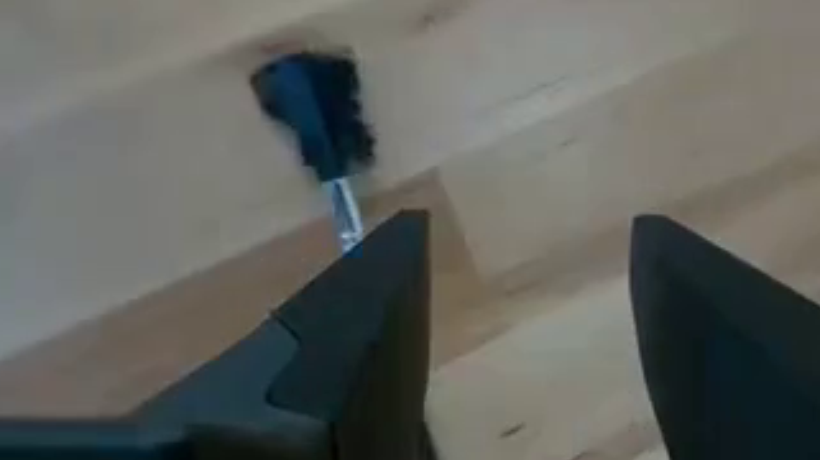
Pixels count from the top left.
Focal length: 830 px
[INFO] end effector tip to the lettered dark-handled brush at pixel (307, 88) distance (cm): 9.2
